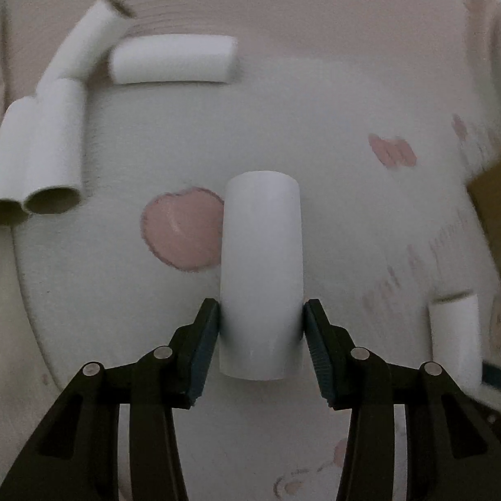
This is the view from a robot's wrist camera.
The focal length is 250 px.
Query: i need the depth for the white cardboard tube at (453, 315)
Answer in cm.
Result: 15.2 centimetres
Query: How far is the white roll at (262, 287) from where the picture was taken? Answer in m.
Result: 0.109 metres
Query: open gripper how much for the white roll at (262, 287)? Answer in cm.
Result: 3.9 centimetres
